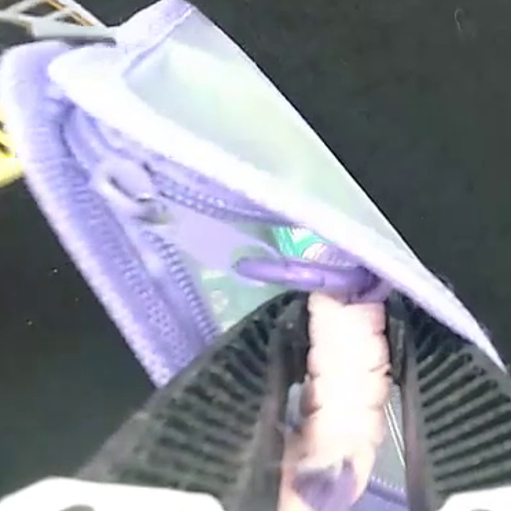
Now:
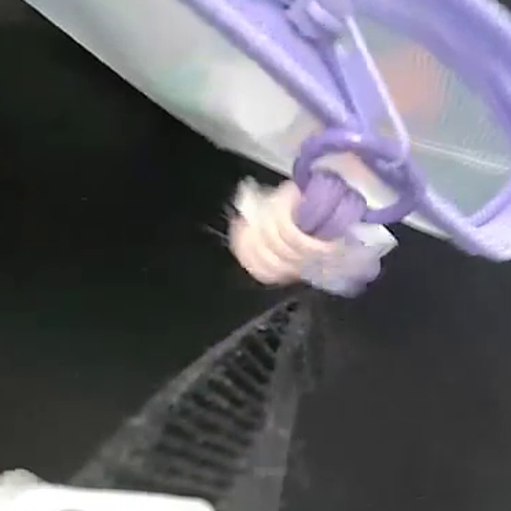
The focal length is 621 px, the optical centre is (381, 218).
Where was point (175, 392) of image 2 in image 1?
on the gripper
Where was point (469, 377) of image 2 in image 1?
out of view
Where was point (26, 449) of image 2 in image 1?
hidden
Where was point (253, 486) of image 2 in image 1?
on the gripper
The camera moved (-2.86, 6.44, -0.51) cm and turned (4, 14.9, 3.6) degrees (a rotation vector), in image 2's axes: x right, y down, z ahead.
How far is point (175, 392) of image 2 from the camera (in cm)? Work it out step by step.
In image 1: it moves with the camera, so can't triangulate
Depth by eye: about 10.0 cm
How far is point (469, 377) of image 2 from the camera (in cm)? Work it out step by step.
In image 1: out of view, so can't triangulate
Depth by eye: about 34.4 cm
